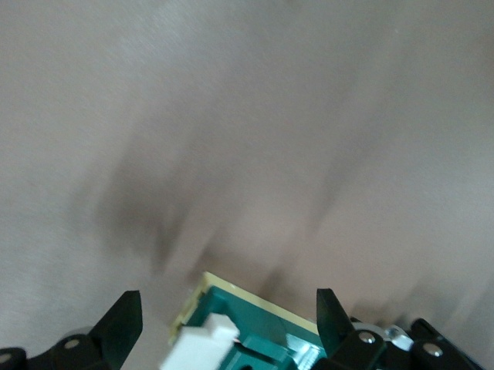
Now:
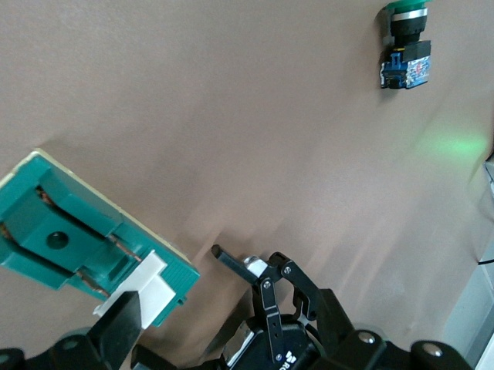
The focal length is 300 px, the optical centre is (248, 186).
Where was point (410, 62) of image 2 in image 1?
out of view
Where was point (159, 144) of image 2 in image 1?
[298, 244]
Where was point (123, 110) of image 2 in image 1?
[266, 224]
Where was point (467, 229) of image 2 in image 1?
out of view
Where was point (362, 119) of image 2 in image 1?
out of view
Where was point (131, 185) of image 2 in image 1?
[278, 283]
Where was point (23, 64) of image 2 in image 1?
[190, 212]
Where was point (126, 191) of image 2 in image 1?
[274, 289]
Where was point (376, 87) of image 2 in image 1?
out of view
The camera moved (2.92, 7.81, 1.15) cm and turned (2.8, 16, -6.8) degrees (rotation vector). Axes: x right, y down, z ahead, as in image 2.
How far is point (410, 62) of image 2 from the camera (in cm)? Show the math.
Same point in image 1: out of view, so can't triangulate
Estimated depth ≈ 27.0 cm
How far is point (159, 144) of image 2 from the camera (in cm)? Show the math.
Same point in image 1: (298, 244)
Lens distortion: small
With the camera's turn undone = (298, 244) rotated by (-2.8, -16, 6.8) degrees = (206, 260)
Disparity in y = 260 − 144 = 116 px
Pixels from centre = 260 − 186 = 74 px
Depth = (focal length × move down − pixels from centre × move ahead) / disparity = (300 × 7.81 − 74 × 1.15) / 116 = (2343 − 85.1) / 116 = 2257.9 / 116 = 19.5 cm
